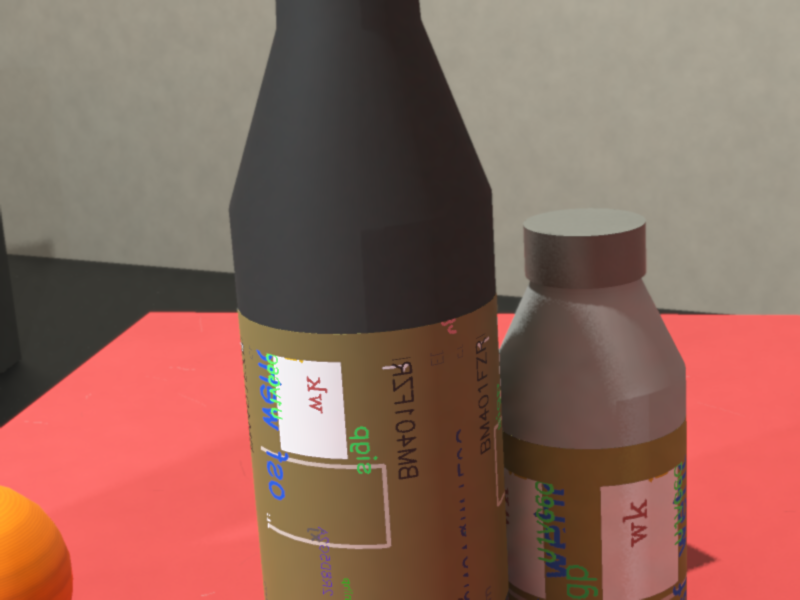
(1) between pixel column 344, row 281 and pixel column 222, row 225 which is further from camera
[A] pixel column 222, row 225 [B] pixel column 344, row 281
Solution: [A]
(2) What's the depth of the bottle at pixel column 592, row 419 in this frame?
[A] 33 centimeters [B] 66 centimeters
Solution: [A]
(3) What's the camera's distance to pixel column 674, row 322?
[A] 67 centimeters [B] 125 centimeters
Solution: [A]
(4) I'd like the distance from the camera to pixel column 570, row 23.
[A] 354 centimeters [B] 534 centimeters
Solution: [A]
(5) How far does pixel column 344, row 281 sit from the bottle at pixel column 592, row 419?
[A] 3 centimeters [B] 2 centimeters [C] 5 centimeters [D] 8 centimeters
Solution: [D]
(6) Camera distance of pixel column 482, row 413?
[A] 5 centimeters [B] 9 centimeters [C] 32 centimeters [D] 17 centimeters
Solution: [C]
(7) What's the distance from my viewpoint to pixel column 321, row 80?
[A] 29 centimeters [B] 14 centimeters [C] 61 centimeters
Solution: [A]
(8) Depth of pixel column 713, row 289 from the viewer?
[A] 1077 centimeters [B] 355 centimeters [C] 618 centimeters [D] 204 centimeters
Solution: [B]
